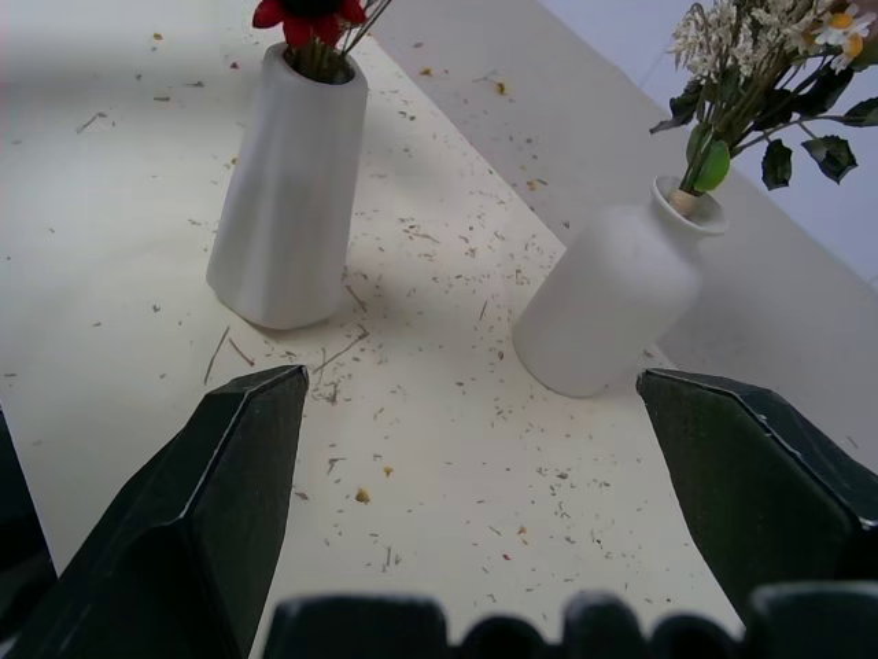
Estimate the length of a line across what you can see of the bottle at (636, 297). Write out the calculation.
True size ≈ 7.5 cm
Edges: (568, 248), (674, 324)
Size in pixels = √((674 - 568)² + (324 - 248)²) = 130 px
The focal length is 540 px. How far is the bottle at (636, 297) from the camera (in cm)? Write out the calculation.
Distance from the camera = focal length × true size / size in pixels = 540 × 7.5 / 130 = 31.2 cm
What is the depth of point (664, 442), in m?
0.10
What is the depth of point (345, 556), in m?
0.25
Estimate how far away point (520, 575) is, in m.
0.28
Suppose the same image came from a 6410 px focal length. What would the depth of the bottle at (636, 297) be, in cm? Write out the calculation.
Distance from the camera = focal length × true size / size in pixels = 6410 × 7.5 / 130 = 369.8 cm
